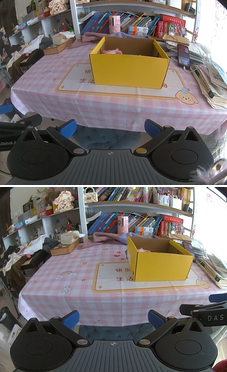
In the real scene, the pink checked tablecloth near (56, 88) and pixel (161, 73) are separated by 38cm, point to point.
From the viewpoint of this photo, pixel (199, 88) is 34cm away.
The phone near (184, 57) lies at roughly 45cm from the camera.
Looking through the camera, the yellow cardboard box near (129, 71) is about 31cm away.
From the viewpoint of this photo, the pink checked tablecloth near (56, 88) is 38cm away.
Between pixel (101, 137) and pixel (161, 73), the one lying at greater depth is pixel (101, 137).
Measured point to point, the phone near (184, 57) and pixel (105, 152) are 61cm apart.
